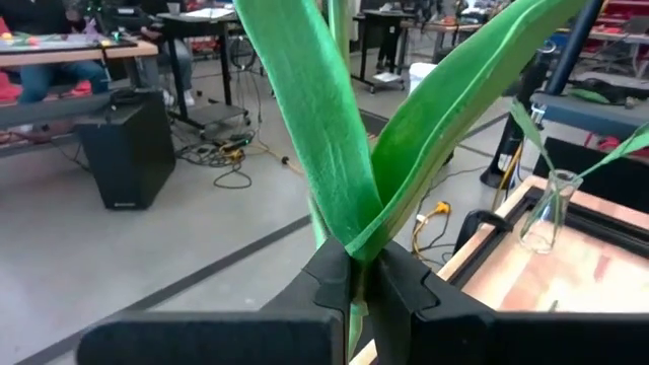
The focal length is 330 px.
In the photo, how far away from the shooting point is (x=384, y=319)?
0.246 feet

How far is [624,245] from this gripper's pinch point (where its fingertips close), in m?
0.725

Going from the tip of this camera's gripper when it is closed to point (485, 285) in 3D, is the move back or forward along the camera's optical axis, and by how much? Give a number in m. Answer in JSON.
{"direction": "forward", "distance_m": 0.397}

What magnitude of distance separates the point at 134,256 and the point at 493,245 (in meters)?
1.698

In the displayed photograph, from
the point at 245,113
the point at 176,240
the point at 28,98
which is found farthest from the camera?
the point at 245,113

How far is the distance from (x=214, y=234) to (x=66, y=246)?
746 millimetres

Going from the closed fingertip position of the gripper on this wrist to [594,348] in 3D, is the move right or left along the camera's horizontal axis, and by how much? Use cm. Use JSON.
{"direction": "right", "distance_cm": 1.9}

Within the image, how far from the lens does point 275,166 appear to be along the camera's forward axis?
2.526 m

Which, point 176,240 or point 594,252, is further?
point 176,240

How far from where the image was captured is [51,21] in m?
2.229

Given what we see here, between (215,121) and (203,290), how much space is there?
186.5 cm

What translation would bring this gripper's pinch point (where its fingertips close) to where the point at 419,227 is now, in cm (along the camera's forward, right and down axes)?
(184.9, 53.7, 23.1)

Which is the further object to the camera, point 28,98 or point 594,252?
point 28,98

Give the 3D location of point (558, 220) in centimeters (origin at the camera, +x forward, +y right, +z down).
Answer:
(56.0, 39.7, 6.0)

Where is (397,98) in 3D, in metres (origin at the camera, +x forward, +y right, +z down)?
(4.097, 0.867, -1.083)

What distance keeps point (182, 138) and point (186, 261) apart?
5.032 ft

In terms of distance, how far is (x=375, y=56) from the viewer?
4.889 m

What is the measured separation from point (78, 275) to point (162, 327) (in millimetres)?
1952

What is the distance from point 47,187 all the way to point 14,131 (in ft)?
1.319

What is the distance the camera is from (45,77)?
225.6 cm

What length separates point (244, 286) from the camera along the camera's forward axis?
5.058 ft

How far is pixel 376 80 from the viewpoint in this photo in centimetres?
441.5

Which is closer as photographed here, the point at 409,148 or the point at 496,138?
the point at 409,148

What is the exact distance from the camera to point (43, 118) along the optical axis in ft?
6.074

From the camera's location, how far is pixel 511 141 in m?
2.241

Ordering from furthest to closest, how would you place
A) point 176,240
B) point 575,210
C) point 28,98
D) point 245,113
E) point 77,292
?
point 245,113, point 28,98, point 176,240, point 77,292, point 575,210

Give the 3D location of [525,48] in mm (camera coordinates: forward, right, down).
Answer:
(82, 50, -34)
